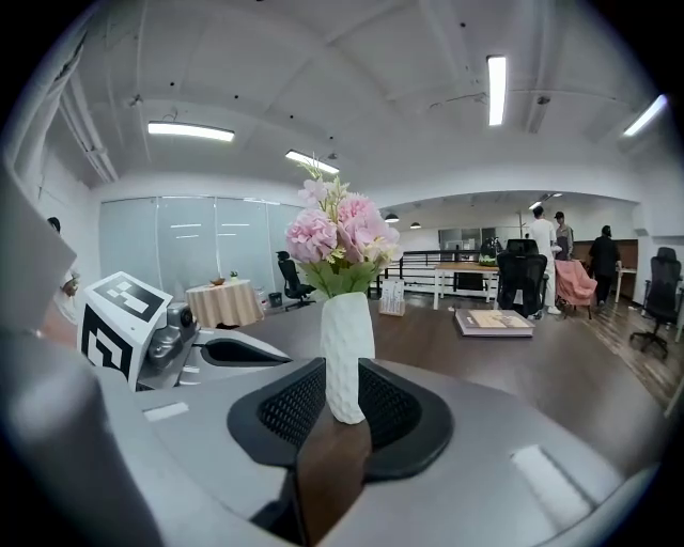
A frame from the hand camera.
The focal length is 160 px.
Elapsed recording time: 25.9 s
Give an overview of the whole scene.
A wide-angle view shows a gripper around a white vase of pink flowers on a dark table in a large, office-like room. Behind it are office chairs, a pink chair, a round table with a draped cloth and several people standing on the right. Long ceiling lights brighten the room.

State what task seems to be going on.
The gripper seems to be grasping or positioning a vase of flowers on a table.

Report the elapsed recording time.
25.9 seconds

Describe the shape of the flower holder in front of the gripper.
It is a tall, slender form with a textured surface.

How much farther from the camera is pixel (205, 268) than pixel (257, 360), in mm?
about 2242 mm

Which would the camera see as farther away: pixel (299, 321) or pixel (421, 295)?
pixel (421, 295)

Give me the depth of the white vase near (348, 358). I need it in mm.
about 172 mm

